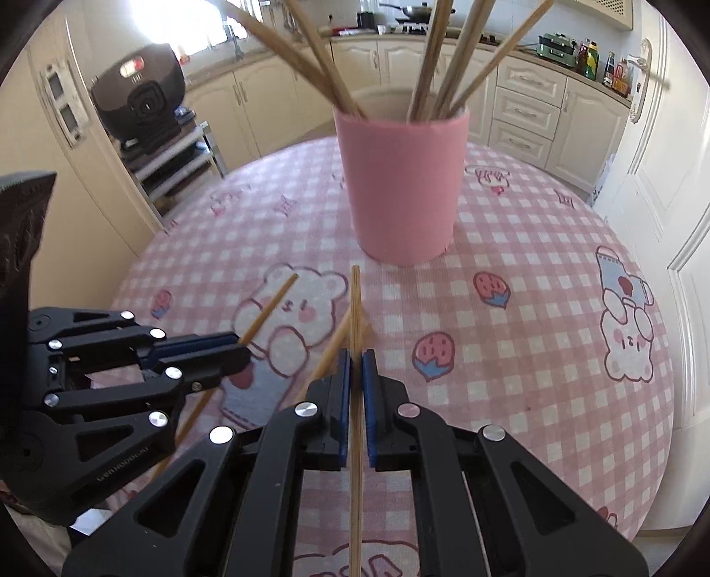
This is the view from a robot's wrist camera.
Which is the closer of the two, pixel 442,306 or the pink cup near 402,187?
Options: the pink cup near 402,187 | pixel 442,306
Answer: the pink cup near 402,187
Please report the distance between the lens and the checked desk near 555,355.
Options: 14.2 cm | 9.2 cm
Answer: 14.2 cm
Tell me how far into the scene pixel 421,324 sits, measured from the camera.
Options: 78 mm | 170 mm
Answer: 170 mm
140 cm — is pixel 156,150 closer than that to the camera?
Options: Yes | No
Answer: Yes
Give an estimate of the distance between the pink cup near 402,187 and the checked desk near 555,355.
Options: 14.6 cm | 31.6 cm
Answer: 14.6 cm
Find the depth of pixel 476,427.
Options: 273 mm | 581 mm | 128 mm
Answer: 128 mm
